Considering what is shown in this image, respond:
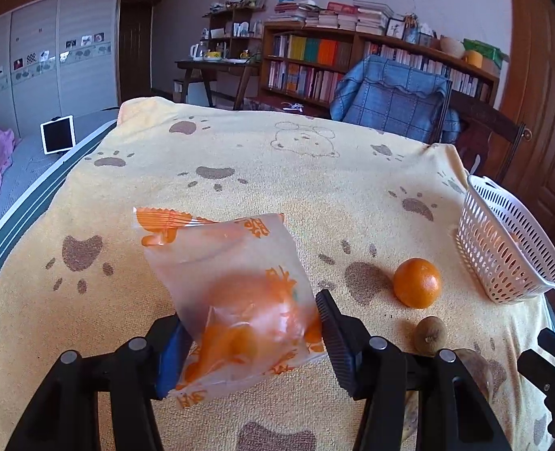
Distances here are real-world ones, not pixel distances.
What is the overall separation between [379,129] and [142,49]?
4926 millimetres

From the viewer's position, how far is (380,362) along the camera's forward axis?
64mm

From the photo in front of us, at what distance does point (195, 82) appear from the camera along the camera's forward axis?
8.129ft

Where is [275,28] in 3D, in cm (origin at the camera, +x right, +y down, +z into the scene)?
(1.7, -148.4, 145.0)

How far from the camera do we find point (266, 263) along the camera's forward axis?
3.74 inches

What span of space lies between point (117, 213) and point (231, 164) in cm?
14.1

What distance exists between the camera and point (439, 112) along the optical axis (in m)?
0.830

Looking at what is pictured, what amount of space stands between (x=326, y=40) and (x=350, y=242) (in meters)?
1.666

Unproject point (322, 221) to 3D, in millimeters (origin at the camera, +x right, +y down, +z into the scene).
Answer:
(41, -3, 225)

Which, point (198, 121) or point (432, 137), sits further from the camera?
point (432, 137)

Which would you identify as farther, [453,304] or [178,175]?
[178,175]

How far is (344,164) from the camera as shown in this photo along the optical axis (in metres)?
0.321

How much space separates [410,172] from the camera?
34.4 cm

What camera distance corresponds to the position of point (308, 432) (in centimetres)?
10.0

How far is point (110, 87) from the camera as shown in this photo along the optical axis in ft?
7.719

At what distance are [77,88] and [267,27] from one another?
8.300ft

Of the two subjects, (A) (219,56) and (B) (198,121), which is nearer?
(B) (198,121)

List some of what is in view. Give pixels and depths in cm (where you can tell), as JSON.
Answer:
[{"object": "yellow paw-print cloth", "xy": [260, 174], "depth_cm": 26.7}, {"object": "small kiwi", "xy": [431, 334], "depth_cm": 13.3}, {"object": "white basket", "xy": [503, 247]}]
